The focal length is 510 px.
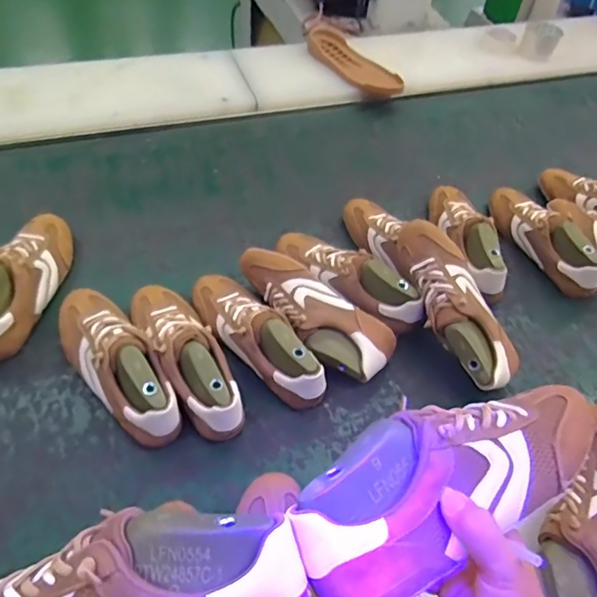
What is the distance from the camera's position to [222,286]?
2.592ft

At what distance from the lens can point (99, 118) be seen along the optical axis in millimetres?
1060

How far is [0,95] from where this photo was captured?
104.8 cm

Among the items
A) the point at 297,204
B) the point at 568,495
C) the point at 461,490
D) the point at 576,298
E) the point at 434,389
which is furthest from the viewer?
the point at 297,204

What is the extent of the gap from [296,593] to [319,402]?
40.2 centimetres

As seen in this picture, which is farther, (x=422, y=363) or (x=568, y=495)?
(x=422, y=363)

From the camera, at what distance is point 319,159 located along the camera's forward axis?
1113mm

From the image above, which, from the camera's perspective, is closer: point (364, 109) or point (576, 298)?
point (576, 298)

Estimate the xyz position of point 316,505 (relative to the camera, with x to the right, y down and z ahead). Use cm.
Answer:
(1.2, 13.4, 33.2)

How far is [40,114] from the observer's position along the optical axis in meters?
1.04

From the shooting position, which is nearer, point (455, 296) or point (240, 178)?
point (455, 296)

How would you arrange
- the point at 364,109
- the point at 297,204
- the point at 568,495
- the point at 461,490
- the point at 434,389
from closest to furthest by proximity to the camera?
the point at 461,490 → the point at 568,495 → the point at 434,389 → the point at 297,204 → the point at 364,109

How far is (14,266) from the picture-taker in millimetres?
716

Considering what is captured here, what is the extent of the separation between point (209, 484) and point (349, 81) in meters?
0.95

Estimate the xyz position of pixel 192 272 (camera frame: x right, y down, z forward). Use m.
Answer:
(-0.175, -0.043, 0.854)

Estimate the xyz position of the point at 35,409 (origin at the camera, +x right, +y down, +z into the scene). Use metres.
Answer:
(-0.342, 0.144, 0.670)

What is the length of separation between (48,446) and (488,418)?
0.53 metres

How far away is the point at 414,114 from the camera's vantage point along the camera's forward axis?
118.1 cm

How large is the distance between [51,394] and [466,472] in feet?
1.83

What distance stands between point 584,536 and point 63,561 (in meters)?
0.47

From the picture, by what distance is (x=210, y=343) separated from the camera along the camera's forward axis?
679 mm

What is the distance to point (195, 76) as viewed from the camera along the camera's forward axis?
3.827ft

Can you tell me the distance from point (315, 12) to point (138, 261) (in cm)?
101.0
